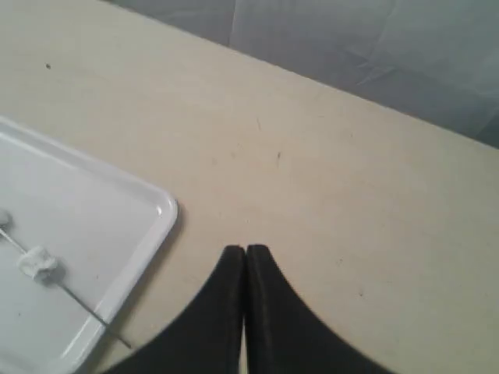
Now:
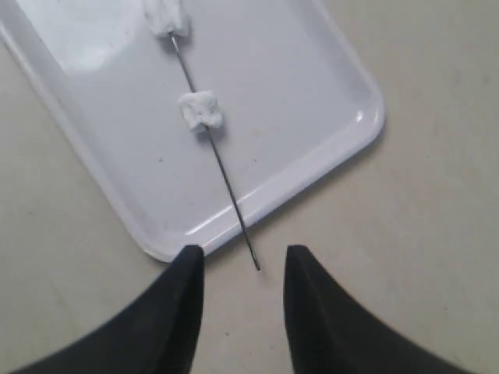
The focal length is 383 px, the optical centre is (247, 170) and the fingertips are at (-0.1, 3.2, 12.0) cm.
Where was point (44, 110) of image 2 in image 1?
out of view
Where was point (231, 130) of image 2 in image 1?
[68, 265]
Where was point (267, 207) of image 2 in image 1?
[119, 301]
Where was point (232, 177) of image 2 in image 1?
[83, 296]
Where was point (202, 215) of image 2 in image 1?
[69, 335]
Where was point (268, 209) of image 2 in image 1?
[121, 302]
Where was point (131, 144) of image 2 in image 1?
out of view
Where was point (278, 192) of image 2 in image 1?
[123, 286]
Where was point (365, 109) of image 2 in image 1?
[161, 204]
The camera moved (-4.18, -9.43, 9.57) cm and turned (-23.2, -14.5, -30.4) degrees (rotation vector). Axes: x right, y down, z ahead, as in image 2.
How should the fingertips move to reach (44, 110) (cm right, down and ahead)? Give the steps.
Match in image 1: out of view, so can't triangulate
Estimated depth: about 23.9 cm
Right of the camera = (x - centre x) * depth / focal length = (44 - 247) * 23.9 / 383 = -12.7 cm
Down from the camera = (y - centre y) * depth / focal length = (110 - 170) * 23.9 / 383 = -3.7 cm
From the fingertips = (right, down, depth) - fingertips = (-12.7, -3.7, 23.9) - (-0.1, 3.2, 12.0) = (-12.6, -6.9, 11.9) cm
Between the fingers? no
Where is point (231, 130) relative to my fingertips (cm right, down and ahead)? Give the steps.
Match in image 1: (68, 265)
Lens distortion: small
Without the rotation = (68, 265) rotated by (23.2, 14.5, 30.4) degrees = (188, 39)
Parallax in y = 39 - 130 = -91 px
Pixels from centre = 39 - 170 = -131 px
Depth = (focal length * move down - pixels from centre * move ahead) / parallax = (383 * (-9.43) - (-131) * 9.57) / (-91) = (-3611.69 - (-1253.67)) / (-91) = -2358.02 / (-91) = 25.9 cm
Right of the camera = (x - centre x) * depth / focal length = (231 - 247) * 25.9 / 383 = -1.1 cm
Down from the camera = (y - centre y) * depth / focal length = (130 - 170) * 25.9 / 383 = -2.7 cm
From the fingertips = (right, down, depth) - fingertips = (-1.1, -2.7, 25.9) - (-0.1, 3.2, 12.0) = (-1.0, -5.9, 13.9) cm
Between the fingers? no
